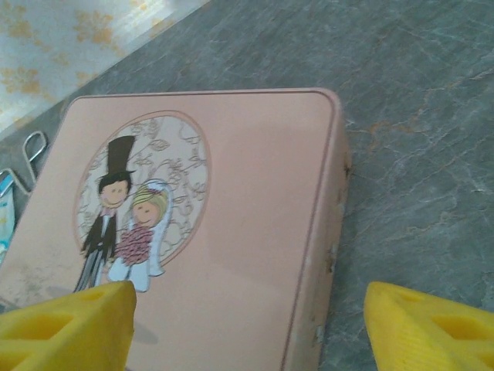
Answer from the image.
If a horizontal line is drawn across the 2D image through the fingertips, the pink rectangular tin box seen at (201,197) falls above it.
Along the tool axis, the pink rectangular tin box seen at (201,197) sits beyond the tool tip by 9 centimeters.
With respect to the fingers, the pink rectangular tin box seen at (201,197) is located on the left.
